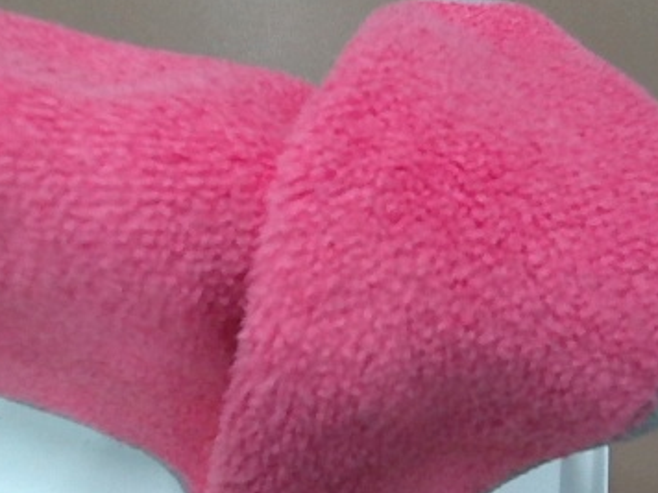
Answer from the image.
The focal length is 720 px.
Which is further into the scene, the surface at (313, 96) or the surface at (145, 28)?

Looks like the surface at (145, 28).

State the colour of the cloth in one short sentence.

The cloth is bright pink.

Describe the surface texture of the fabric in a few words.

Soft, fuzzy pile

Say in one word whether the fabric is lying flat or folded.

Folded

